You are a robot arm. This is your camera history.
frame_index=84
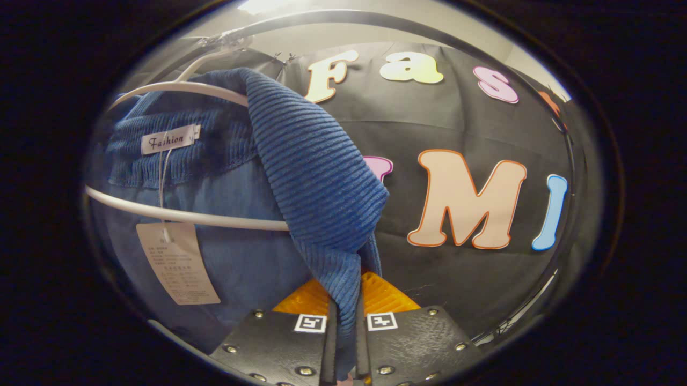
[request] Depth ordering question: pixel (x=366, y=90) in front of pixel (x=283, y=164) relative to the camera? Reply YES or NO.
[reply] NO
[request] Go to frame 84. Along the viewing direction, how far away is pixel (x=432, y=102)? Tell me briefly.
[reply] 408 mm from the camera.
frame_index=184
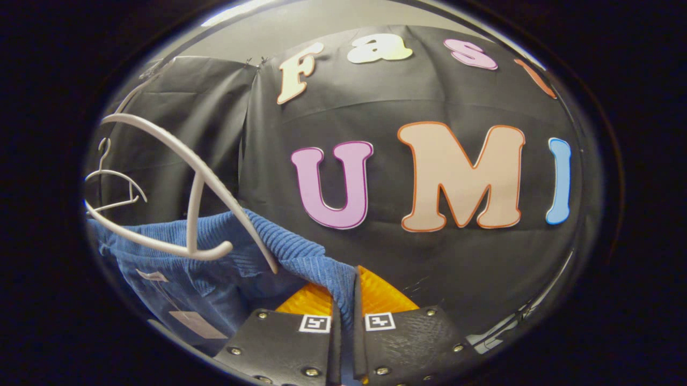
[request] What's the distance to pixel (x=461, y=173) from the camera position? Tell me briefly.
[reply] The camera is 327 mm from pixel (x=461, y=173).
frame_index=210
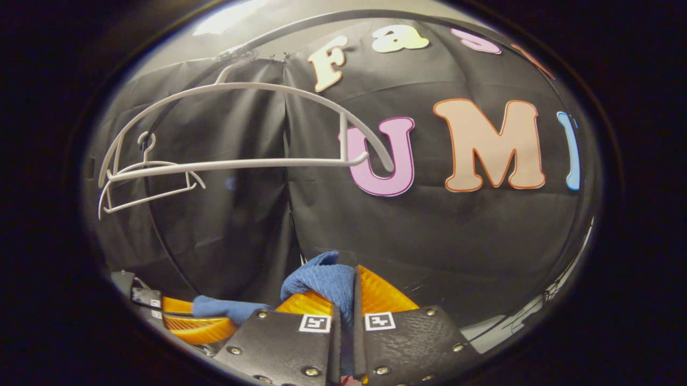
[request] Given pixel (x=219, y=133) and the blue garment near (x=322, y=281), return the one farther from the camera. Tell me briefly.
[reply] Looks like pixel (x=219, y=133).
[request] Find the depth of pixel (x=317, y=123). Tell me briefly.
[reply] 697 mm from the camera.
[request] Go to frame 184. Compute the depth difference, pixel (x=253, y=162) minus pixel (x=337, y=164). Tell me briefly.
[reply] About 197 mm further away.
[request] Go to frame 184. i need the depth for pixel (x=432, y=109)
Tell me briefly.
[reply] Somewhere near 334 mm.
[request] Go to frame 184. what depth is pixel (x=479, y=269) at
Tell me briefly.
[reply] Its depth is about 329 mm.
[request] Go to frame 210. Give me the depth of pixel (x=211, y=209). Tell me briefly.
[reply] About 516 mm from the camera.
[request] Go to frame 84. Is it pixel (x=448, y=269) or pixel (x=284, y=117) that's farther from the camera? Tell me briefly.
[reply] I'd go with pixel (x=448, y=269).
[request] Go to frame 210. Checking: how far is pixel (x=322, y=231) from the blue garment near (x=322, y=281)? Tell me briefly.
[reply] 721 mm
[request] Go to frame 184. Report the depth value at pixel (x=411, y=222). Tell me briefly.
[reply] 411 mm, roughly.
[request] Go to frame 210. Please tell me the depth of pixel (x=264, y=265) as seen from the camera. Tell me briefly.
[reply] It's about 729 mm away.
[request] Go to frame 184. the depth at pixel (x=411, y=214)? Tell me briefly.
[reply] 407 mm or so.
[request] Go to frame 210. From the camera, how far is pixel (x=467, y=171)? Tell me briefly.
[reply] About 390 mm.
